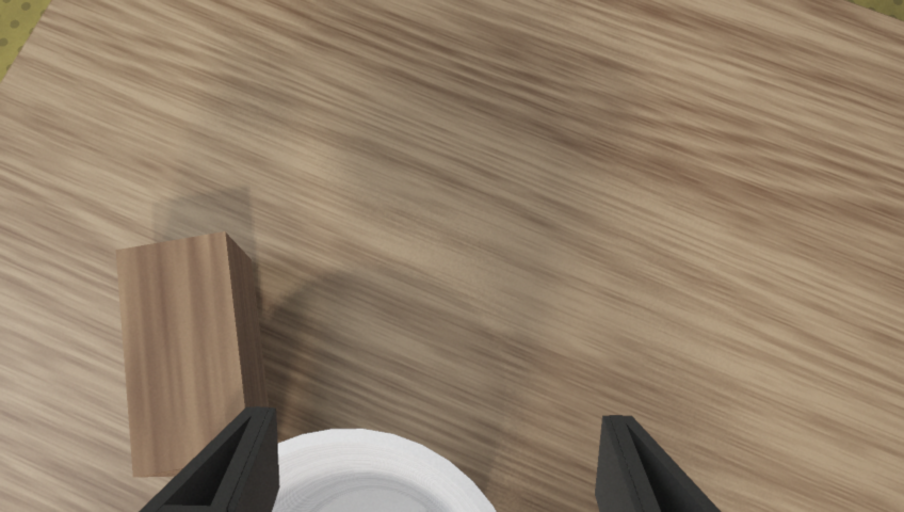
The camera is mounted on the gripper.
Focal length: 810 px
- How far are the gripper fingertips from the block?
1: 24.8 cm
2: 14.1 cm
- 2
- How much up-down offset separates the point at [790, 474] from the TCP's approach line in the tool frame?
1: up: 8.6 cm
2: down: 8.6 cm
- 2
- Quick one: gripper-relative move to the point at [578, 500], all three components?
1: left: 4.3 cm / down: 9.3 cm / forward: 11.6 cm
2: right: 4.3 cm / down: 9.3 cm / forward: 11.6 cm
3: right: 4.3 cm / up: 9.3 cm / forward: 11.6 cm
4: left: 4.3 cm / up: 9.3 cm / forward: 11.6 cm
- 2
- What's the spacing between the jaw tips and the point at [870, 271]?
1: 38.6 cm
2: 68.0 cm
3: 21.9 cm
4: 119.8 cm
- 3
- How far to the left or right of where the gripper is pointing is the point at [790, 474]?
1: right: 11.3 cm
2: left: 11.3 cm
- 1
